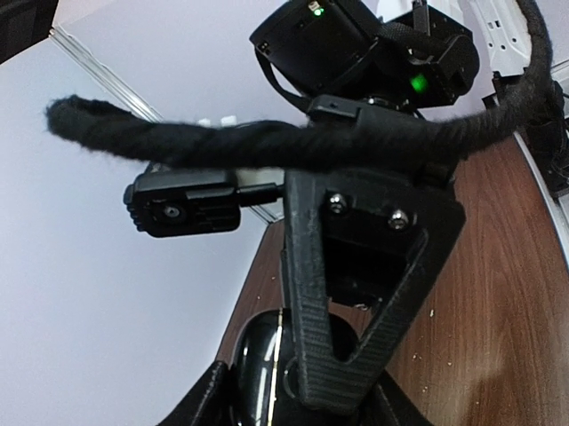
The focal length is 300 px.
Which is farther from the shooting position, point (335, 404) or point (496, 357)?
point (496, 357)

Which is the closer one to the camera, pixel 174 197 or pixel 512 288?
pixel 174 197

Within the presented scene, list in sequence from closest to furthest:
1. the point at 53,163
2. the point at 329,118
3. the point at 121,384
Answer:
the point at 329,118 → the point at 121,384 → the point at 53,163

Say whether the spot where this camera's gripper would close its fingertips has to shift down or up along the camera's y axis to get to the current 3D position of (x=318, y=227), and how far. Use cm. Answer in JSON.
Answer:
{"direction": "up", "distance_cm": 5.1}

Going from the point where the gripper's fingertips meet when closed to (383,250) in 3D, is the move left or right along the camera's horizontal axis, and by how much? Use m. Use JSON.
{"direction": "right", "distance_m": 0.031}

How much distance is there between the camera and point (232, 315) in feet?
2.380

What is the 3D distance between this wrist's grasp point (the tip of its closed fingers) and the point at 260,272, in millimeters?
686

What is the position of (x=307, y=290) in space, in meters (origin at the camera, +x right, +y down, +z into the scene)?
(0.004, 0.020, 0.085)

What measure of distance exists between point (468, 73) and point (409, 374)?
1.079ft

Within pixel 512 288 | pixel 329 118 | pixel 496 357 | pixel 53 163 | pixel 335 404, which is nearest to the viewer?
pixel 335 404

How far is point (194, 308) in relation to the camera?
696 mm

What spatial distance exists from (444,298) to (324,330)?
0.339 m

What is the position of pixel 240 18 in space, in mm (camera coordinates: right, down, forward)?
(-109, -430, 524)

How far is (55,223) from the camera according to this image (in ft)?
1.738

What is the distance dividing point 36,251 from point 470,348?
0.783 meters

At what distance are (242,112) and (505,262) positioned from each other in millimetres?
650

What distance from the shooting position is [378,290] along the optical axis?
0.126 metres

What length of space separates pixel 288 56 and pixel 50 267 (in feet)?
2.128

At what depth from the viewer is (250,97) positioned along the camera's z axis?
67.1 centimetres

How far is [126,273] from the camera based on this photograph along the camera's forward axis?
2.010 ft

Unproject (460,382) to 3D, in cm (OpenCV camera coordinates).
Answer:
(18.7, 17.7, 26.3)

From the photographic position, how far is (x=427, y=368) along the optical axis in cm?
30.5

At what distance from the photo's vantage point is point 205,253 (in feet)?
2.546

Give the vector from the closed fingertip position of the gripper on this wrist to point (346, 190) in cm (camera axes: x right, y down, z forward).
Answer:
(1.7, -6.3, 0.4)

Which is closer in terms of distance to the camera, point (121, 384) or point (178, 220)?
point (178, 220)

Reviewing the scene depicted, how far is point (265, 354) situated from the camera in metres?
0.085

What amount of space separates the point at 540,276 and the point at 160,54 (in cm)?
87.2
